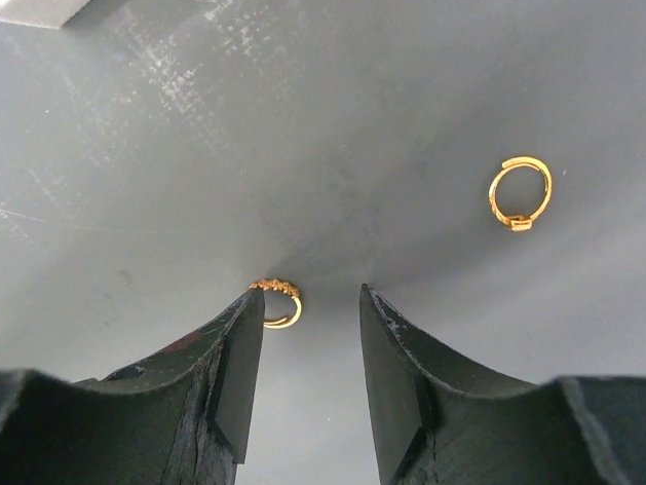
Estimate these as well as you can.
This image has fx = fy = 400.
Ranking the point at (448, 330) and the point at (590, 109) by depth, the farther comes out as the point at (448, 330).
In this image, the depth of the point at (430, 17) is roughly 12cm.
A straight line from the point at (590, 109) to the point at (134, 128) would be 15cm long.
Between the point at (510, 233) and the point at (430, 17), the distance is 8cm.
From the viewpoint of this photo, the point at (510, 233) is 15cm away.
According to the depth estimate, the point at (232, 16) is 12cm from the camera.
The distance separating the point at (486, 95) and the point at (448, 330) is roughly 9cm.
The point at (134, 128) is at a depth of 13cm.
